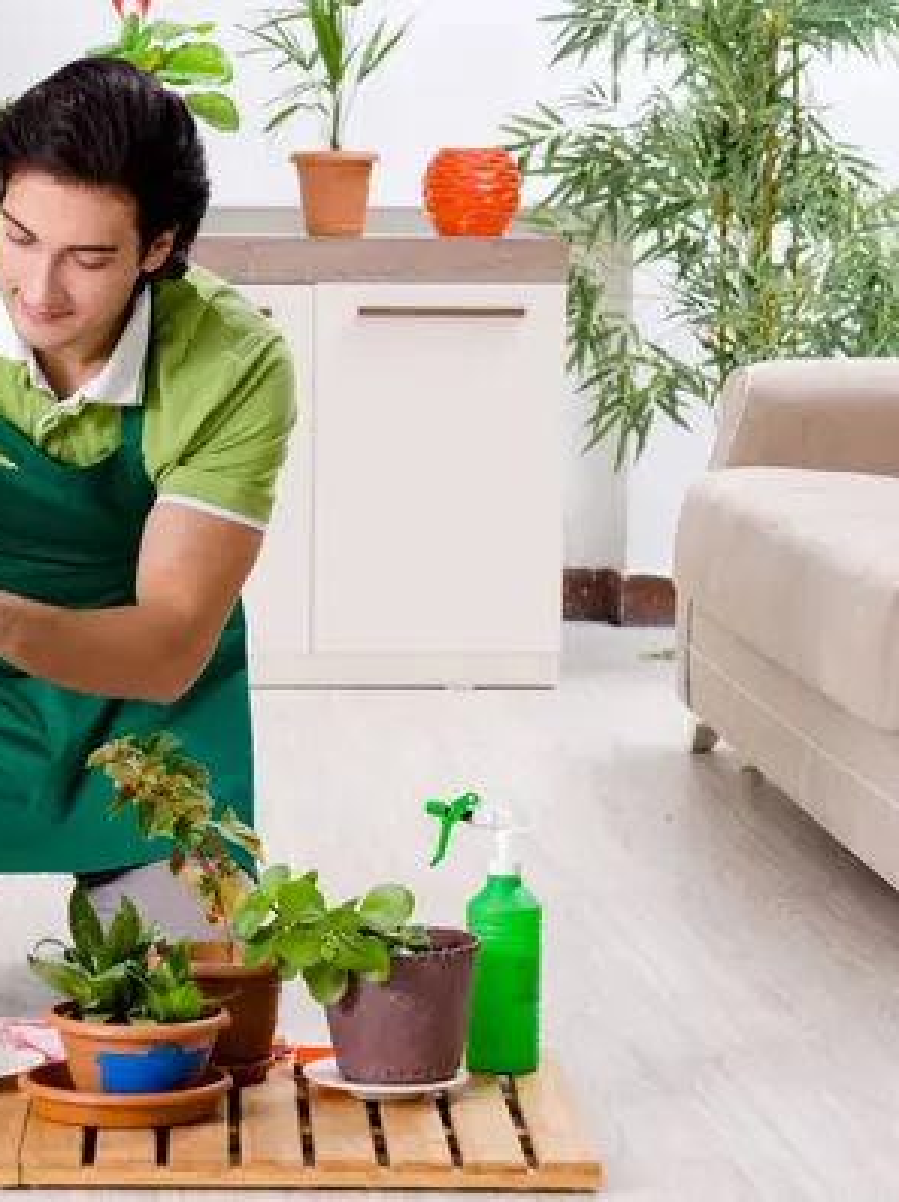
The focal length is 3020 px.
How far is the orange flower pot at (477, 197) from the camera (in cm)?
532.4
